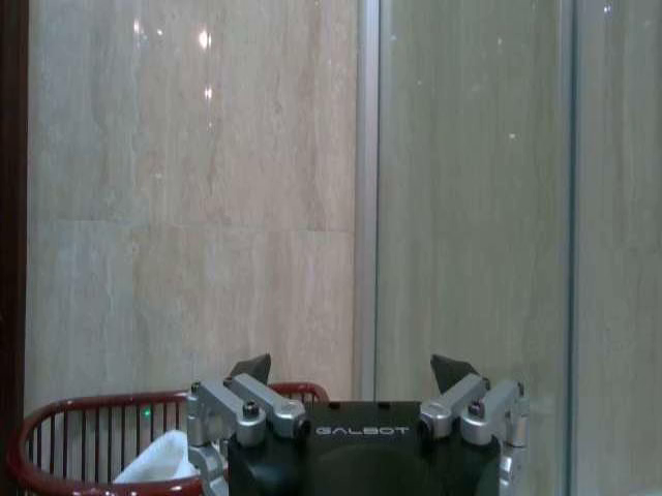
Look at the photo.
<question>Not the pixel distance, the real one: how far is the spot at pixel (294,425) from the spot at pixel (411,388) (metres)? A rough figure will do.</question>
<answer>0.34 metres.</answer>
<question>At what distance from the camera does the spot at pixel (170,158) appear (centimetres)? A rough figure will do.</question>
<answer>52 centimetres.</answer>
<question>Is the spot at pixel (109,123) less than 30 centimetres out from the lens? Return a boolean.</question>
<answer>False</answer>
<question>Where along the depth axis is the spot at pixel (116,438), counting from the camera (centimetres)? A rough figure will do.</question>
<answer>48 centimetres.</answer>
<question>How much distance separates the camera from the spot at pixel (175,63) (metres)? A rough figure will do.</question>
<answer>0.53 metres.</answer>
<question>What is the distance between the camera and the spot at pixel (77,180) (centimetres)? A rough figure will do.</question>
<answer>49 centimetres.</answer>
